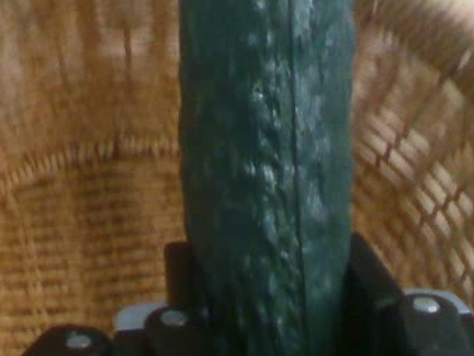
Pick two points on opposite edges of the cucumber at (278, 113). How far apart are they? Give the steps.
Actual size ≈ 3.0 cm
Endpoints: (180, 114), (349, 113)
Apparent size = sqrt((349 - 180)^2 + (114 - 113)^2) = 169 px
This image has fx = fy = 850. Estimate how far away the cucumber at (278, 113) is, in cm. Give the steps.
Depth = focal length * actual size / apparent size = 850 * 3.0 / 169 = 15.1 cm
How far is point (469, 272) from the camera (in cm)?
24.3
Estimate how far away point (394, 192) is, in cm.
25.9
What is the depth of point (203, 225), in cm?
15.5
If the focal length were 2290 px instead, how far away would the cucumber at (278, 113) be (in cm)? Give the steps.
Depth = focal length * actual size / apparent size = 2290 * 3.0 / 169 = 40.7 cm
